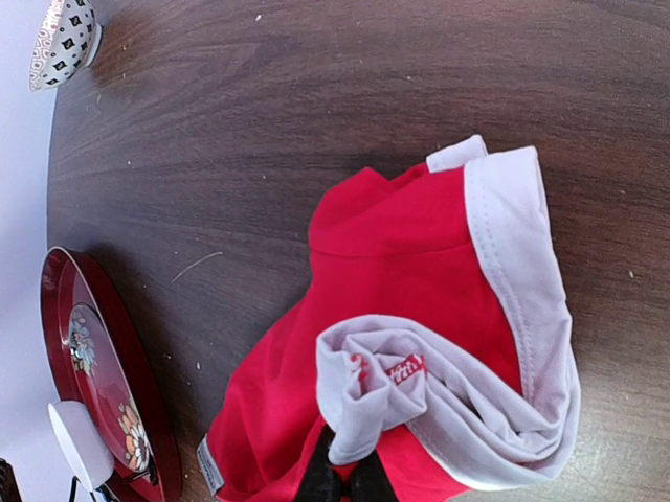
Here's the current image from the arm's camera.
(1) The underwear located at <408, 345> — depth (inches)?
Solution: Roughly 3.7 inches from the viewpoint.
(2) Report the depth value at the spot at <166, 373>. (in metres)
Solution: Around 0.220 metres.
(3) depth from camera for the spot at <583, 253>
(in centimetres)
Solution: 9.5 centimetres from the camera.
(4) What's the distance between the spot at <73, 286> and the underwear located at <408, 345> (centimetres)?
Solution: That's roughly 39.2 centimetres.
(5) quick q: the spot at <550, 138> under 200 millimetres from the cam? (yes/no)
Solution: Yes.
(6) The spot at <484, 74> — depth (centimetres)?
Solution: 10.5 centimetres, roughly.
